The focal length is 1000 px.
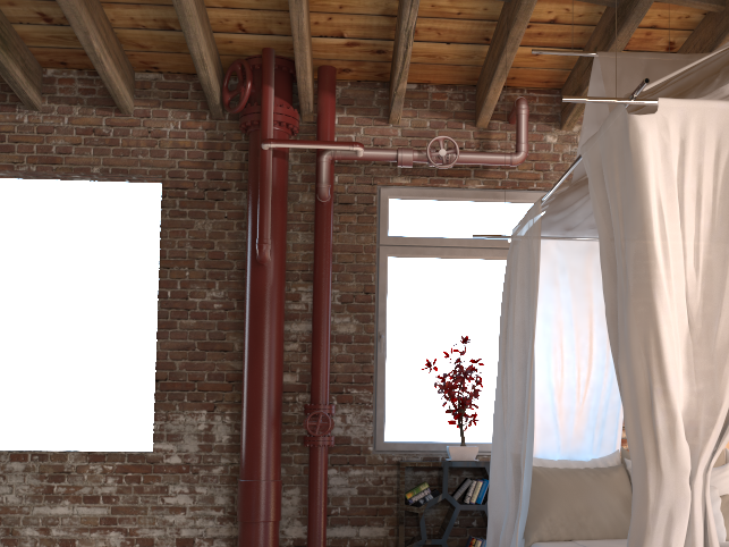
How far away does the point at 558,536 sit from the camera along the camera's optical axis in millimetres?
4814

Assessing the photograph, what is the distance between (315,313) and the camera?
6.39 m

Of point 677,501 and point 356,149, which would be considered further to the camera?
point 356,149

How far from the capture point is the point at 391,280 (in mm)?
6767

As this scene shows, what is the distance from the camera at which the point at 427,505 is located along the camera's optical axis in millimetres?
6147

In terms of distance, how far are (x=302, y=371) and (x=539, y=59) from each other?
2508 millimetres

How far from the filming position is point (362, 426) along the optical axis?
21.4 feet

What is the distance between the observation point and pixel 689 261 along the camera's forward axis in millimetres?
3188

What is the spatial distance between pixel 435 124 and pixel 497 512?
2824mm

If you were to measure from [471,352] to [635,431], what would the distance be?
355 cm

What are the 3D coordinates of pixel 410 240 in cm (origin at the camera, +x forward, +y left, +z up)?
(679, -32, 22)

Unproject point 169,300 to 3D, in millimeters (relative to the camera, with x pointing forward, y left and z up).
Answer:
(6624, 1264, -180)

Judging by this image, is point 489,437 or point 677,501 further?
point 489,437

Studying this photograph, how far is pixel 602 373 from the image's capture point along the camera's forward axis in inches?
209

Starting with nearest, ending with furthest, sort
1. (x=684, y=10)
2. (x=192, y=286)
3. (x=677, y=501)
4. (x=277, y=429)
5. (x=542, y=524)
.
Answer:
(x=677, y=501) < (x=542, y=524) < (x=684, y=10) < (x=277, y=429) < (x=192, y=286)

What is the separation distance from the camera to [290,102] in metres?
6.61

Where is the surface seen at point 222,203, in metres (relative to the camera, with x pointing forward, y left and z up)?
(6.73, 0.93, 0.45)

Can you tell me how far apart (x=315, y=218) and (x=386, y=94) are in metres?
1.03

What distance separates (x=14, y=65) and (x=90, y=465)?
2.49 metres

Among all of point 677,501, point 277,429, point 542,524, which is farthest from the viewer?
point 277,429

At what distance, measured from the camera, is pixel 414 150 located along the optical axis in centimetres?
642

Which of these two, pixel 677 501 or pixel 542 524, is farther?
pixel 542 524

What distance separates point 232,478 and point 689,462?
3.96 m
